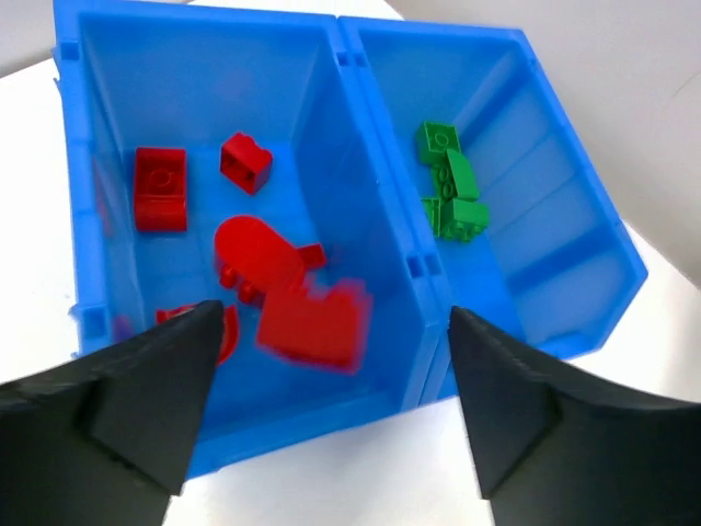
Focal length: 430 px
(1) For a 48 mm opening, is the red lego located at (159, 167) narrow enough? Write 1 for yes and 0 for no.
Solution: 1
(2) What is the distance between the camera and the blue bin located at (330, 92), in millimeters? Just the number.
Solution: 265
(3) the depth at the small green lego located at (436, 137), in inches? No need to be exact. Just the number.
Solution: 15
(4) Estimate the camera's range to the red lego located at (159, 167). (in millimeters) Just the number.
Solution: 287
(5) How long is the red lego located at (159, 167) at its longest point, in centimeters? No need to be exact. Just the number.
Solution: 6
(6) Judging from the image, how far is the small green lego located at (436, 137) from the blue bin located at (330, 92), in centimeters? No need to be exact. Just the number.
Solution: 14
